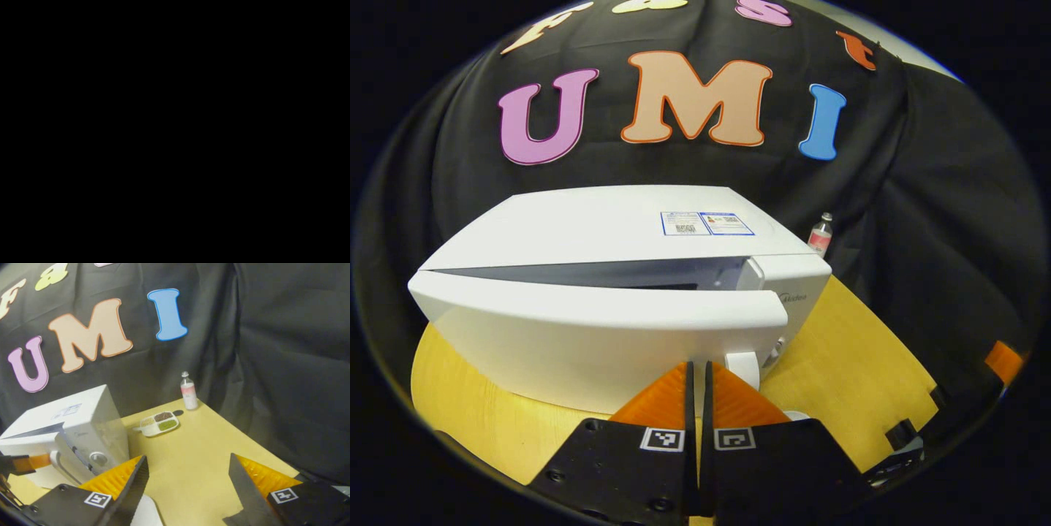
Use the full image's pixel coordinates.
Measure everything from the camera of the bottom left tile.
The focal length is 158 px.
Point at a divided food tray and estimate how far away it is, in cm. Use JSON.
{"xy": [160, 423], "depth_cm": 66.5}
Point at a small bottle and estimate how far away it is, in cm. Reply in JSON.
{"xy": [189, 391], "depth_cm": 69.0}
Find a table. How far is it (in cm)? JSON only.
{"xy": [195, 458], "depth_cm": 45.6}
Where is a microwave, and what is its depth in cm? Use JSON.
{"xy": [75, 423], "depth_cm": 28.9}
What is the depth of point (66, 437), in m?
0.28
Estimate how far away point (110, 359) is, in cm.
66.8
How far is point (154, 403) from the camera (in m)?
0.82
